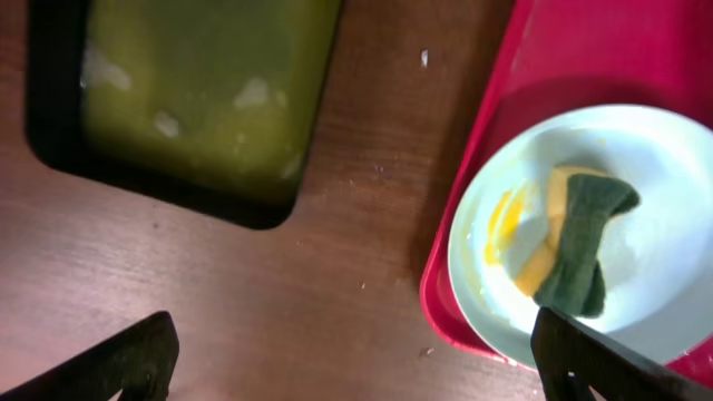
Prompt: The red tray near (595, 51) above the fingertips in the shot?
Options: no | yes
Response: yes

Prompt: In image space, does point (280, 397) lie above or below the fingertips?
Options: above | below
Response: below

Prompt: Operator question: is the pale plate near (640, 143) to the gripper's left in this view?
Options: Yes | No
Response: No

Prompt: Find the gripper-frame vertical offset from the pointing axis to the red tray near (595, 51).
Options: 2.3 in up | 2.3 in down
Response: 2.3 in up

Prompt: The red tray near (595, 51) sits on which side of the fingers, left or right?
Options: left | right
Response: right

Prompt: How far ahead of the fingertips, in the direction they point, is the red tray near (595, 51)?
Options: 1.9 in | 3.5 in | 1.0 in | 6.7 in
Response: 6.7 in

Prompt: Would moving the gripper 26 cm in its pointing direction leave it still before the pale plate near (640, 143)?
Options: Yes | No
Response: No

